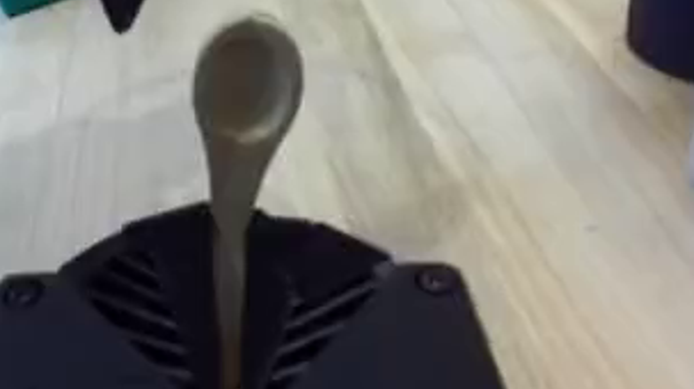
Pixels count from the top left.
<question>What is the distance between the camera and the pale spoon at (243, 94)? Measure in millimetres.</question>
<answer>About 195 mm.</answer>
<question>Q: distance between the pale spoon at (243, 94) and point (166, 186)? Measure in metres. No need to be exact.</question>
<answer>Estimated: 0.19 m.</answer>
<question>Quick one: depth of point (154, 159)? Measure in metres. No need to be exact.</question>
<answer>About 0.39 m from the camera.</answer>
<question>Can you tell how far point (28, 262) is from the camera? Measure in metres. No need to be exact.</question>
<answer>It's about 0.34 m away.</answer>
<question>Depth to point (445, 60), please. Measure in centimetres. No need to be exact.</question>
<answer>It's roughly 44 cm from the lens.</answer>
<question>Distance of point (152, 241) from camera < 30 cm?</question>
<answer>Yes.</answer>
